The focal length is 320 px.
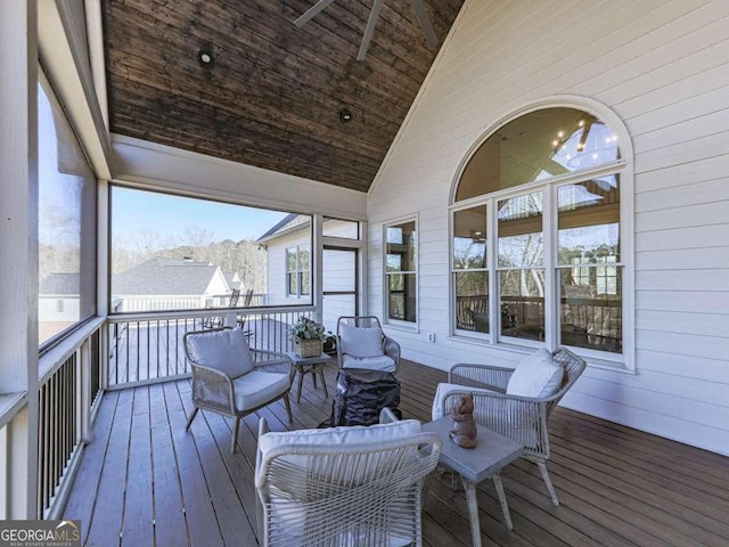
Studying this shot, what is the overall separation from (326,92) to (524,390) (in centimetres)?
465

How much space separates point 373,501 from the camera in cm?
121

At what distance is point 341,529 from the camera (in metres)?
1.19

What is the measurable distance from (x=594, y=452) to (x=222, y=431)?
10.5 feet

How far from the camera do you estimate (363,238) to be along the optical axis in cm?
656

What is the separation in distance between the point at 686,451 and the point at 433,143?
4638 millimetres

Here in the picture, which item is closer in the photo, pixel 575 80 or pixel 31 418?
pixel 31 418

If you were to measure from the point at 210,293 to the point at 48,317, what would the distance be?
10.0ft

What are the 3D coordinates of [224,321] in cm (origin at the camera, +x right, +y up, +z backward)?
(-229, -79, -521)

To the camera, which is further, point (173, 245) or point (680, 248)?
point (173, 245)

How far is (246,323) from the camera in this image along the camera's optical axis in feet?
20.6

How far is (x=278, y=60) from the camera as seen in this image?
13.7 feet

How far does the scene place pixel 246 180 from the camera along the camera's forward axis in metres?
5.15

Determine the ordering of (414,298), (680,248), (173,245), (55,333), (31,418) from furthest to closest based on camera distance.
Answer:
1. (414,298)
2. (173,245)
3. (680,248)
4. (55,333)
5. (31,418)

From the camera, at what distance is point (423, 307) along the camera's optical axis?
530 cm

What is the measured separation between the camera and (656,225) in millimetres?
2883

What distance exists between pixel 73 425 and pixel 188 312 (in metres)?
2.29

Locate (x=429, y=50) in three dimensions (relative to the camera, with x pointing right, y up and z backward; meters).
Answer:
(1.01, 3.45, -4.91)

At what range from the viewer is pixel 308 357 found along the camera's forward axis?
12.4ft

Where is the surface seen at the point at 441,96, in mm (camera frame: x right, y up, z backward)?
(1212, 2793, -5008)

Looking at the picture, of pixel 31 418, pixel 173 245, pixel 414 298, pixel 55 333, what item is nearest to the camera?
pixel 31 418

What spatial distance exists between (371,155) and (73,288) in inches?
189

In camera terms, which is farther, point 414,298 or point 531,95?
point 414,298
